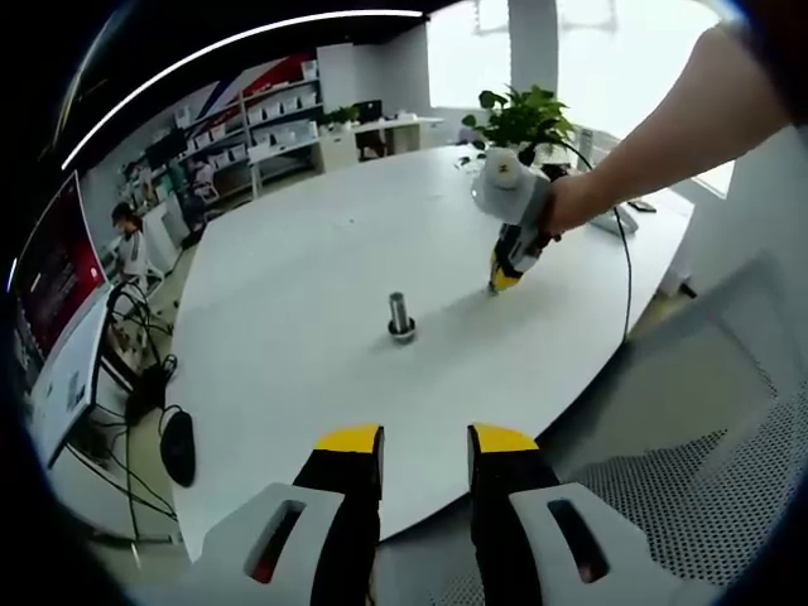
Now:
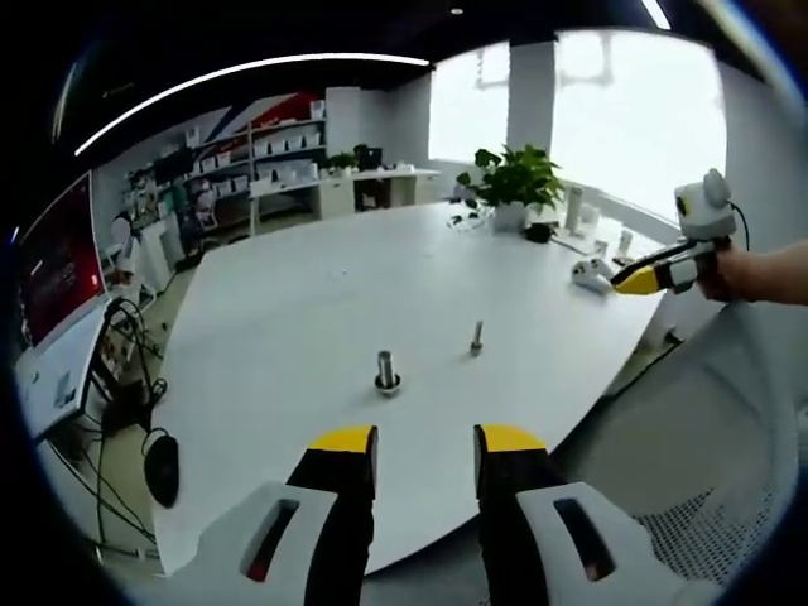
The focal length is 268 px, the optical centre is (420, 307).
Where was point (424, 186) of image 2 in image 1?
[429, 133]
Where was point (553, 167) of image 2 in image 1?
[562, 107]
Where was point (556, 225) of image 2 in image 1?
[568, 166]
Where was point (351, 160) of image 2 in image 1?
[350, 115]
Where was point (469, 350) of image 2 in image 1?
[485, 288]
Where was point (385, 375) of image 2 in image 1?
[399, 319]
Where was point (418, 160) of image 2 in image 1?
[420, 109]
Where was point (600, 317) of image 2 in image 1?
[619, 258]
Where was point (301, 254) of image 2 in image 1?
[304, 209]
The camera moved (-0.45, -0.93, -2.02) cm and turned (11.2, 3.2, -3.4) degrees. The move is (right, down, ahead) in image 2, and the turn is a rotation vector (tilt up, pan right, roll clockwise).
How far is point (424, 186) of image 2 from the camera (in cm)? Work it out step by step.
In image 1: (429, 133)
Lens distortion: too large to triangulate
Depth by eye ≈ 325.3 cm
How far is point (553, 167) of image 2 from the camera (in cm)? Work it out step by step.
In image 1: (562, 107)
Lens distortion: too large to triangulate
Depth by eye ≈ 82.9 cm
